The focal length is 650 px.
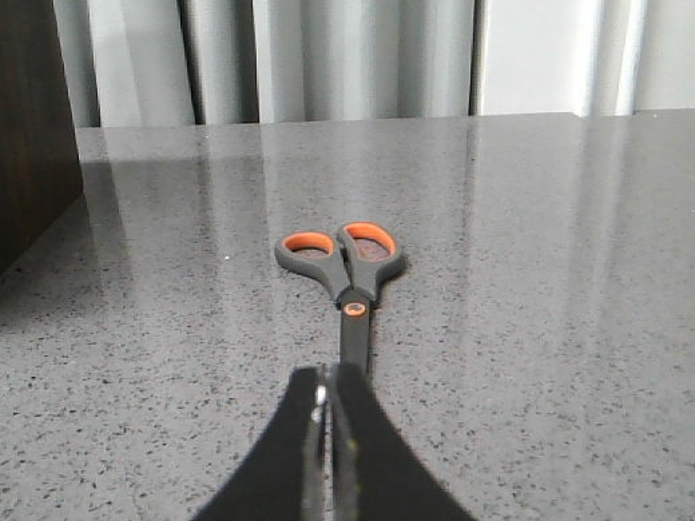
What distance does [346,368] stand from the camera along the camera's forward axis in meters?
0.112

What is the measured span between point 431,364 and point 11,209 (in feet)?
0.916

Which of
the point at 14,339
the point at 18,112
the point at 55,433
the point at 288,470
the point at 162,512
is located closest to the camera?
the point at 288,470

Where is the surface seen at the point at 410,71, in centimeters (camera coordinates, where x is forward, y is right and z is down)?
(77.7, 7.6, -22.6)

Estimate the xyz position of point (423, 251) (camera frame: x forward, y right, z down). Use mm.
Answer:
(426, 49, -6)

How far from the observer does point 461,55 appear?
75.6cm

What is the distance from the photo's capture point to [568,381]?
294 mm

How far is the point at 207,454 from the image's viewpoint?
25.2 cm

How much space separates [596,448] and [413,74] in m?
0.600

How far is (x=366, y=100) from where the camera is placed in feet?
2.511

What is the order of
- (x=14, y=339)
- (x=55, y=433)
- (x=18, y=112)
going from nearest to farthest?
(x=55, y=433) < (x=14, y=339) < (x=18, y=112)

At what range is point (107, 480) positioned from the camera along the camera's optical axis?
24.0cm

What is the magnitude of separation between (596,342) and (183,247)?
10.25 inches

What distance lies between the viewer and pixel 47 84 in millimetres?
454

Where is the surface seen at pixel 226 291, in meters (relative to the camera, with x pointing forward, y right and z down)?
(0.376, -0.070, 0.018)

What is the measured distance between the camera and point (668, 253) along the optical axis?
42.1 centimetres

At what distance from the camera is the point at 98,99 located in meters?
0.758

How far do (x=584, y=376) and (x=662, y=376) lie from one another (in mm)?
33

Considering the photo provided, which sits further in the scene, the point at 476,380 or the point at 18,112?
the point at 18,112

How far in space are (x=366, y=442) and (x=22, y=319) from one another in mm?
314

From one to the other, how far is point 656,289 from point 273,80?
0.505 metres

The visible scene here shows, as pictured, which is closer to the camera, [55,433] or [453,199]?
[55,433]

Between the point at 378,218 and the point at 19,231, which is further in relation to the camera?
the point at 378,218
